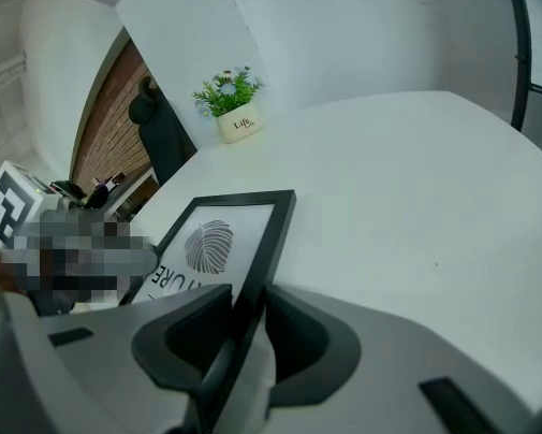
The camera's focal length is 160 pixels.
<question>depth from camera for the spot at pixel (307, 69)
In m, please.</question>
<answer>0.336m</answer>
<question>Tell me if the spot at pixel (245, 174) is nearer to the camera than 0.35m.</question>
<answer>yes</answer>
